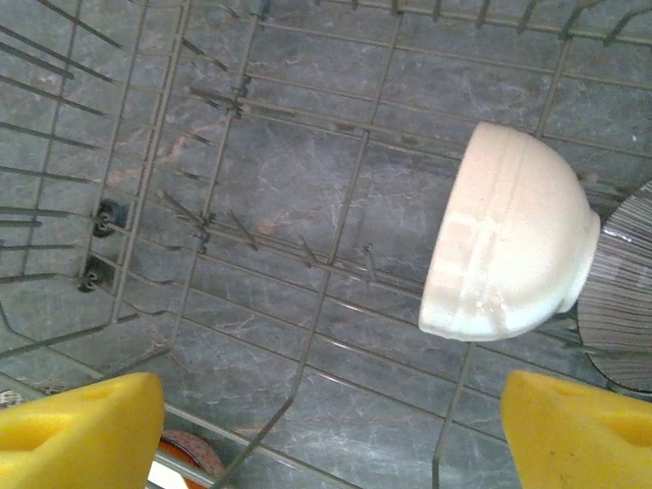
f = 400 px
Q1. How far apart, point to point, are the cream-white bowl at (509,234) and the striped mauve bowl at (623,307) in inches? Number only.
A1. 5.0

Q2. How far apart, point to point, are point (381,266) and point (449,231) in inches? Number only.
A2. 6.0

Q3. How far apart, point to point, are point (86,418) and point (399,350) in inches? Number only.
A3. 10.4

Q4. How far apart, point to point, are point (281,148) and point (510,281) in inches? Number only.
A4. 8.9

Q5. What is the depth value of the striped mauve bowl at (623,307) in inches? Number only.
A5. 9.0

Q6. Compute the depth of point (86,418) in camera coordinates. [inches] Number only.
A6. 2.7

